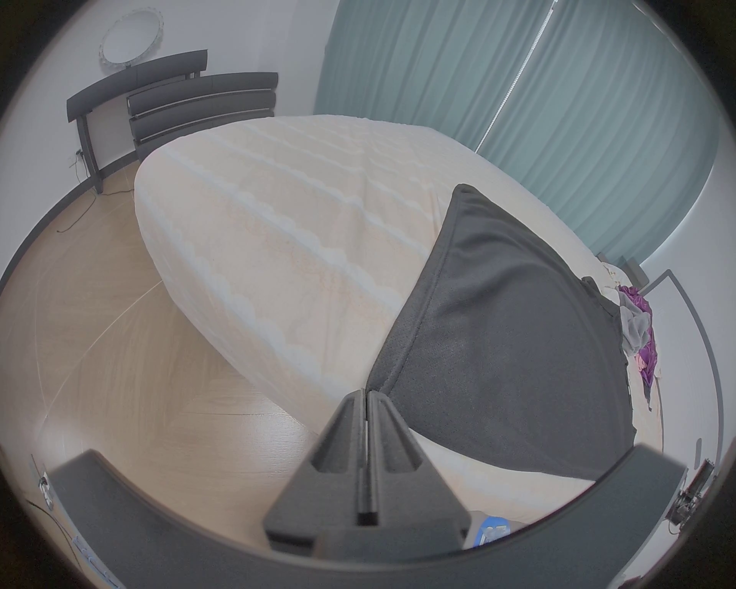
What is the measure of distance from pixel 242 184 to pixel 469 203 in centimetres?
32.9

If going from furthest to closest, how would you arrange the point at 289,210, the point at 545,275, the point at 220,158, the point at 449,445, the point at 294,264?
1. the point at 545,275
2. the point at 220,158
3. the point at 289,210
4. the point at 294,264
5. the point at 449,445

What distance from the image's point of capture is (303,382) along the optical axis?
0.121 m

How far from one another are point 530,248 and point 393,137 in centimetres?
46.8

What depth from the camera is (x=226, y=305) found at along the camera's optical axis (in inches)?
5.12

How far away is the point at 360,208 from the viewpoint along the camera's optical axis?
20.5 centimetres

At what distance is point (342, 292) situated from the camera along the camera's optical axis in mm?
144

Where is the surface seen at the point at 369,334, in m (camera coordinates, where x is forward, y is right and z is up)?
(0.133, 0.001, -0.027)

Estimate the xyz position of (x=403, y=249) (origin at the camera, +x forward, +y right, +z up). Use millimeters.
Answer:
(190, 35, 44)

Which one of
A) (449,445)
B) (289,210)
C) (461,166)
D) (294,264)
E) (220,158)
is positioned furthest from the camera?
(461,166)

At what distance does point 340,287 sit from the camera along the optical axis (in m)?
0.145

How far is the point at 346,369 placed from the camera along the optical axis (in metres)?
0.120

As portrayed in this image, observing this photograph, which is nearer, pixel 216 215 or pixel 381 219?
pixel 216 215

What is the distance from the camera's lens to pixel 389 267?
0.560 ft

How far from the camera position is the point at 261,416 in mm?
403

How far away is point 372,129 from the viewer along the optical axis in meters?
0.477

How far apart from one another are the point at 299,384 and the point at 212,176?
0.814 ft

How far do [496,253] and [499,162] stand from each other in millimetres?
1507

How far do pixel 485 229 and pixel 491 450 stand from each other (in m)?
0.256

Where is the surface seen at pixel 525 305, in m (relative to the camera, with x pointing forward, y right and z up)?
(0.183, 0.173, -0.012)

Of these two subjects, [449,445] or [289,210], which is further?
[289,210]

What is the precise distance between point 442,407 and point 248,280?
6.29 inches

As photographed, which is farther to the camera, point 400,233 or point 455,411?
point 400,233
